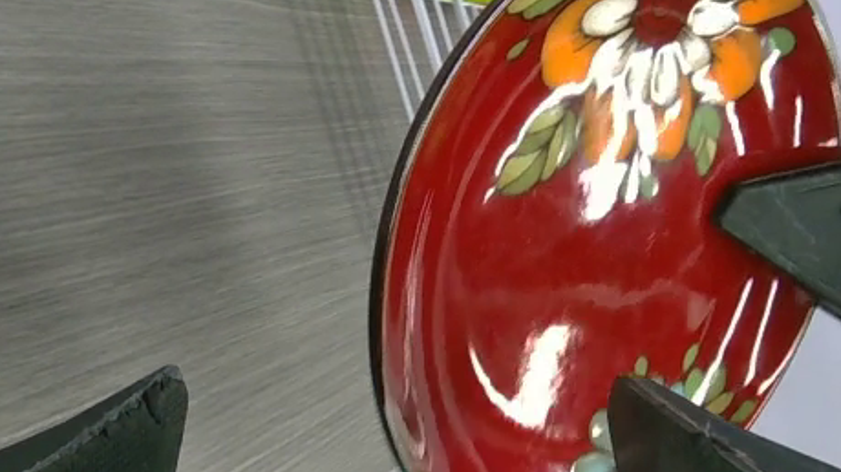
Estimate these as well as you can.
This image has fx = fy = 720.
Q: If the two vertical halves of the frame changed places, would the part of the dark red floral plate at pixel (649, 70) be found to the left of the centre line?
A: yes
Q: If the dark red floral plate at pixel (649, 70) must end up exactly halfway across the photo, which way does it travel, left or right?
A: left
